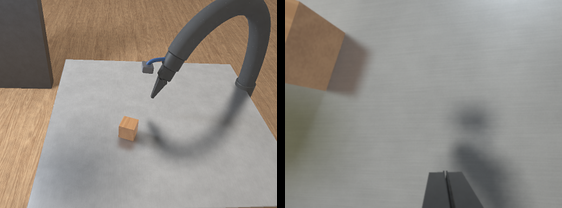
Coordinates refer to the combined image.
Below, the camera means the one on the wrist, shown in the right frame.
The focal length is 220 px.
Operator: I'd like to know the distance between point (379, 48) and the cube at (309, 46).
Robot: Around 5.3 centimetres
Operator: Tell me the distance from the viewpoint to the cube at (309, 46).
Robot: Around 16.4 centimetres
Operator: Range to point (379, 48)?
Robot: Around 19.0 centimetres
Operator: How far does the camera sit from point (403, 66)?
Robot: Around 18.4 centimetres
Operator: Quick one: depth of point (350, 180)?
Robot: Around 18.7 centimetres
